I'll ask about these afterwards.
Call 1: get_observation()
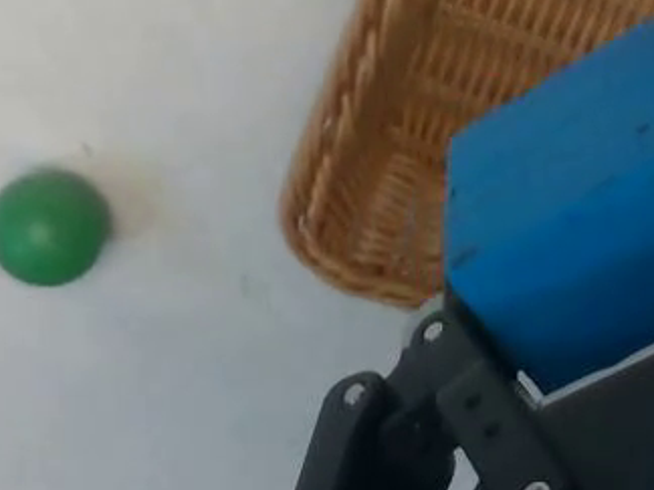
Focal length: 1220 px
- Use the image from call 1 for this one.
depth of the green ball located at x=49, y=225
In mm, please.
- 463 mm
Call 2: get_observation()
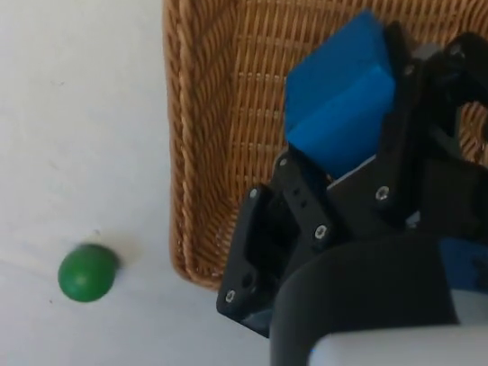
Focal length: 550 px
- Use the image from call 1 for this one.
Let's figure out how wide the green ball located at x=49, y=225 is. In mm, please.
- 47 mm
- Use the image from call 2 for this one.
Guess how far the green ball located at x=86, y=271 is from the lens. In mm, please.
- 428 mm
